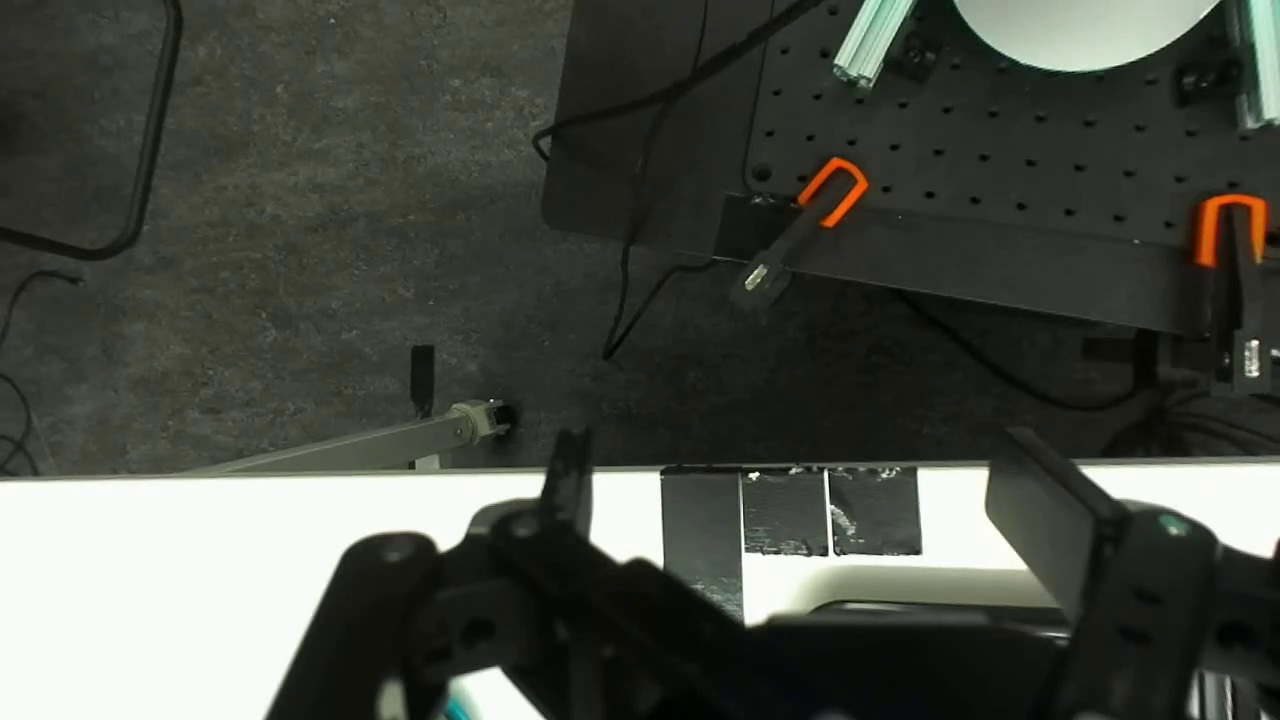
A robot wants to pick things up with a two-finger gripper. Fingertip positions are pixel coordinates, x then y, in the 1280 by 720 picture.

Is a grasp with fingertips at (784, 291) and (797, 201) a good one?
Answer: No

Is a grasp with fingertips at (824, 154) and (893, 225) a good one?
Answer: No

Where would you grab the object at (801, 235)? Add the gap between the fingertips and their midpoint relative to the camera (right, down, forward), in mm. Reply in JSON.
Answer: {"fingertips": [[776, 220], [818, 259]], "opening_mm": 37, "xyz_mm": [98, -78, 466]}

